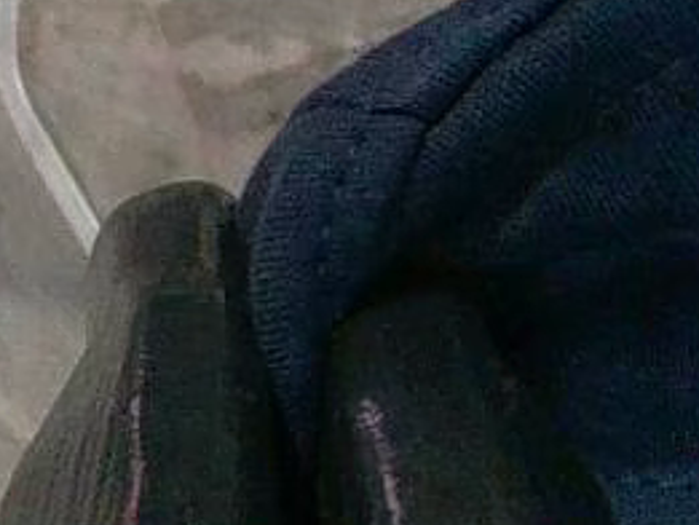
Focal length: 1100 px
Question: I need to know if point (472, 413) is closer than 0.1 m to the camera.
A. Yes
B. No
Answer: A

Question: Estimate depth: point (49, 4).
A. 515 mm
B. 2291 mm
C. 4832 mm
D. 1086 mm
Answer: D

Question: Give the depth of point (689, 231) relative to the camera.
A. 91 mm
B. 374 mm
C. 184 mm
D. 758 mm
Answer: A

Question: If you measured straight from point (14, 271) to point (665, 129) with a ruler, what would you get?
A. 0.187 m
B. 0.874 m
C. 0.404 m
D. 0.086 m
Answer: B

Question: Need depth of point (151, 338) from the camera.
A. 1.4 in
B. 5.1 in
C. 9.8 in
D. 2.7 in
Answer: D

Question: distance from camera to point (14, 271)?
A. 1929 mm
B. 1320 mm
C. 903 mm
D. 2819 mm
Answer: C

